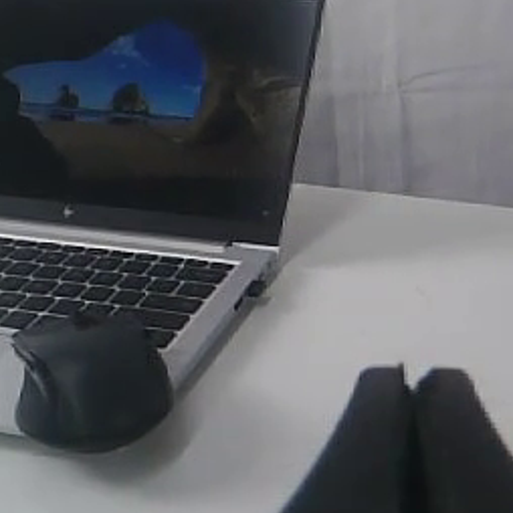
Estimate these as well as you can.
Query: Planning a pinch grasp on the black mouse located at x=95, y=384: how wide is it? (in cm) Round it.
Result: Somewhere near 7 centimeters.
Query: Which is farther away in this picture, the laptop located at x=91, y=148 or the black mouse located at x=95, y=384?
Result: The laptop is the more distant one.
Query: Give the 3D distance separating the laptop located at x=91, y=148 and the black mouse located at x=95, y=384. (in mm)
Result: Roughly 272 millimeters in a straight line.
